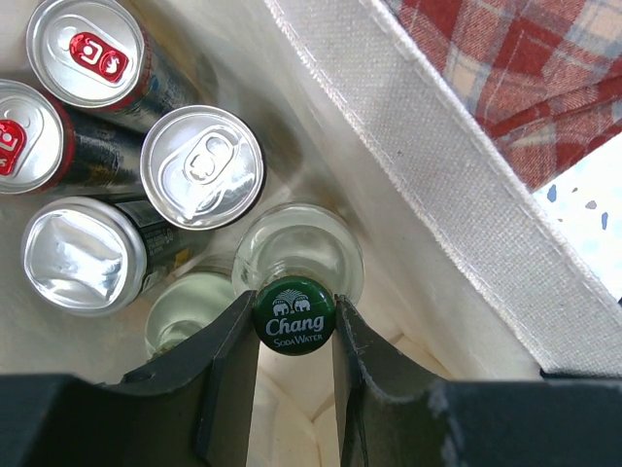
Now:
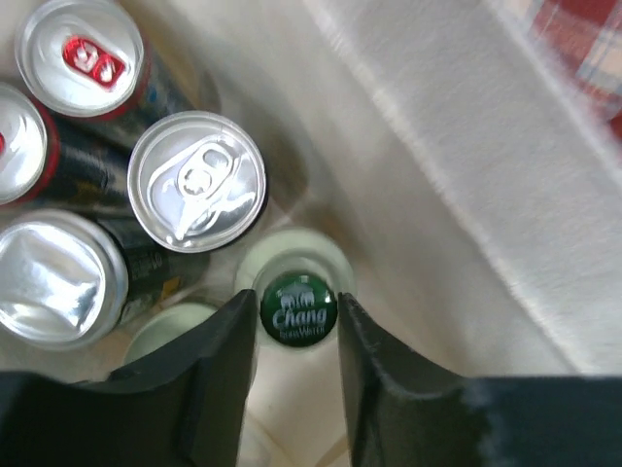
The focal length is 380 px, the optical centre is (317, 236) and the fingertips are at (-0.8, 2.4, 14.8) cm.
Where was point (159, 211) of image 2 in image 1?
[170, 195]
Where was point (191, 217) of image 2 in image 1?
[199, 199]
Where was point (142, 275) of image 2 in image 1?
[157, 250]
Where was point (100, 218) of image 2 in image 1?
[117, 202]
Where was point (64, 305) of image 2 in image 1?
[94, 279]
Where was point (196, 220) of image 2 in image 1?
[203, 201]
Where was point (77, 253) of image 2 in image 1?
[101, 234]
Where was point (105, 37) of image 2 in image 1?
[107, 33]
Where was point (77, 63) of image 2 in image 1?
[83, 57]
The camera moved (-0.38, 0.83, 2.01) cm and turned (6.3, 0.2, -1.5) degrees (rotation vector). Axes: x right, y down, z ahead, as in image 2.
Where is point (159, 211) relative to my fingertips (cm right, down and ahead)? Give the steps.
Match in image 1: (170, 195)
Lens distortion: small
With the camera's turn undone = (170, 195) rotated by (-6.3, -0.2, 1.5) degrees = (170, 233)
Shift in y = 233 − 211 = 22 px
Pixels from centre = 233 − 236 = -3 px
Depth = (focal length × move down − pixels from centre × move ahead) ÷ shift = (380 × 0.83 − (-3) × 2.01) ÷ 22 = (315.4 − (-6.03)) ÷ 22 = 321.43 ÷ 22 = 14.6 cm
Right of the camera = (x − centre x) × depth ÷ focal length = (159 − 317) × 14.6 ÷ 380 = -6.1 cm
Down from the camera = (y − centre y) × depth ÷ focal length = (211 − 236) × 14.6 ÷ 380 = -1.0 cm
Offset = (right, down, depth) − fingertips = (-6.1, -1.0, 14.6) − (-0.8, 2.4, 14.8) = (-5.3, -3.4, -0.2) cm
If I closed now, would that point be between the fingertips? no
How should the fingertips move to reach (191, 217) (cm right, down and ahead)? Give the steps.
Match in image 1: (199, 199)
Lens distortion: small
With the camera's turn undone = (199, 199) rotated by (-6.3, -0.2, 1.5) degrees = (199, 238)
Shift in y = 238 − 217 = 21 px
Pixels from centre = 238 − 236 = 2 px
Depth = (focal length × move down − pixels from centre × move ahead) ÷ shift = (380 × 0.83 − 2 × 2.01) ÷ 21 = (315.4 − 4.02) ÷ 21 = 311.38 ÷ 21 = 14.8 cm
Right of the camera = (x − centre x) × depth ÷ focal length = (191 − 317) × 14.8 ÷ 380 = -4.9 cm
Down from the camera = (y − centre y) × depth ÷ focal length = (217 − 236) × 14.8 ÷ 380 = -0.7 cm
Offset = (right, down, depth) − fingertips = (-4.9, -0.7, 14.8) − (-0.8, 2.4, 14.8) = (-4.1, -3.1, 0.0) cm
If I closed now, would that point be between the fingertips? no
